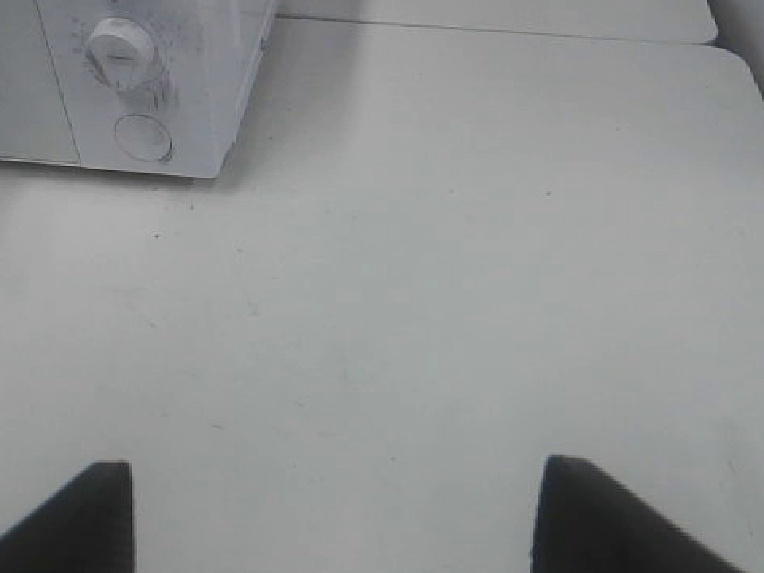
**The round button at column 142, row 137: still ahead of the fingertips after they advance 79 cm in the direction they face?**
No

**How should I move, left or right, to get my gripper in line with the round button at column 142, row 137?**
Left

